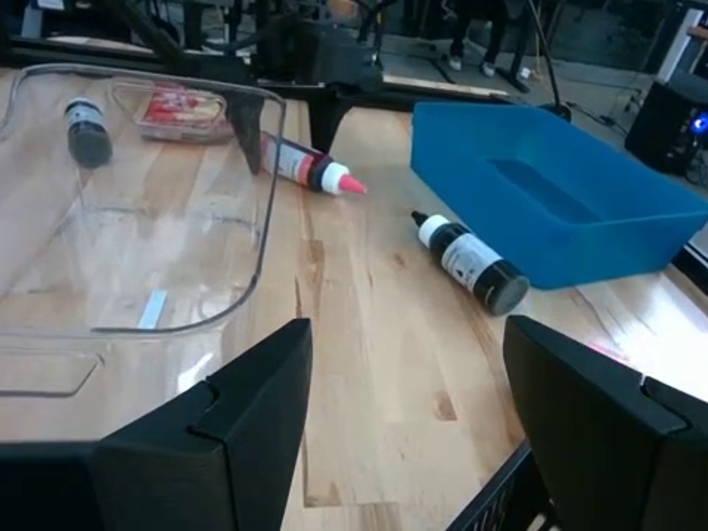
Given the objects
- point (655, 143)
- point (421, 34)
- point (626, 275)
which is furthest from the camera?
point (421, 34)

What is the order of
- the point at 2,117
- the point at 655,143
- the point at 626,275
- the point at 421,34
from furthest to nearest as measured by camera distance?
the point at 421,34 → the point at 655,143 → the point at 2,117 → the point at 626,275

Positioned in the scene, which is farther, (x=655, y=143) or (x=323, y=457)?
(x=655, y=143)

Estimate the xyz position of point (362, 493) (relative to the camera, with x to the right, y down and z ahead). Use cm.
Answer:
(0.4, 10.8, 22.7)

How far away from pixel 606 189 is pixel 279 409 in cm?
51.5

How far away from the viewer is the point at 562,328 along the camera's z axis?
1.134 feet

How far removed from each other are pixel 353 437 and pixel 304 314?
3.79 inches

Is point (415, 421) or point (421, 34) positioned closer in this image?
point (415, 421)

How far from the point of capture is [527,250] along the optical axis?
37.6 cm

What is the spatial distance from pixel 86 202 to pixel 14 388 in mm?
186

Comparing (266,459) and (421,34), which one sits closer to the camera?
(266,459)

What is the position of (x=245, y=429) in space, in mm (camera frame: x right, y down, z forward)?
(-15, 22, 66)

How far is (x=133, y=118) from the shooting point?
526mm

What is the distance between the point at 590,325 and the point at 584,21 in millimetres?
4833

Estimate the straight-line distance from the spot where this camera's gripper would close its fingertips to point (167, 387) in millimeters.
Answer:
196

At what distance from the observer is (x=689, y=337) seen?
35.8cm

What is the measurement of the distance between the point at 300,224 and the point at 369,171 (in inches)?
5.45

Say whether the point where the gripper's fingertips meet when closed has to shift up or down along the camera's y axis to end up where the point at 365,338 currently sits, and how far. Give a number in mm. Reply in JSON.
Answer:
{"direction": "down", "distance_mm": 29}

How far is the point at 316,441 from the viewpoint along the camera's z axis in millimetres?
246

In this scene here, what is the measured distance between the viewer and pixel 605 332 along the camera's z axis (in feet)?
1.14

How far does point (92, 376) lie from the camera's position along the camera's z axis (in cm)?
25.9

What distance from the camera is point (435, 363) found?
302 mm

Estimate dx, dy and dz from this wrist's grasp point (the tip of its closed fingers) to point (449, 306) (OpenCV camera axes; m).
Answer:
(0.055, 0.012, 0.240)

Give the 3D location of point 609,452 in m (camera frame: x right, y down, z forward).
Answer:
(0.037, 0.027, 0.066)

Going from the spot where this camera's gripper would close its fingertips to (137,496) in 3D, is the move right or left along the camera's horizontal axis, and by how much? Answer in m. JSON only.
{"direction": "left", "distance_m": 0.034}

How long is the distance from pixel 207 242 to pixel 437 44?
453.4 cm

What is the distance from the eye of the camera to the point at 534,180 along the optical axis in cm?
56.0
